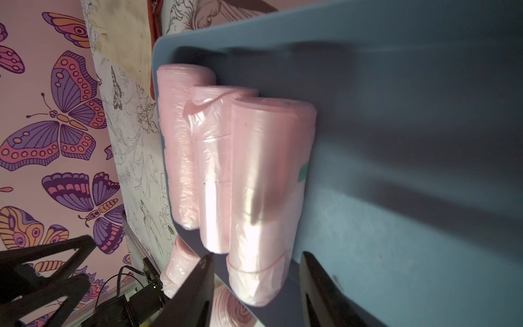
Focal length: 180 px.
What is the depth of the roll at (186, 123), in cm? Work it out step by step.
True size ≈ 13.8 cm
Edge pixels: (186, 64), (186, 229)
Size in pixels = 229 − 64 = 165 px
Depth = focal length × true size ÷ size in pixels = 180 × 13.8 ÷ 165 = 15.1 cm
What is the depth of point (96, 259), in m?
0.636
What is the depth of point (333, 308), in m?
0.062
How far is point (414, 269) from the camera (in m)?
0.100
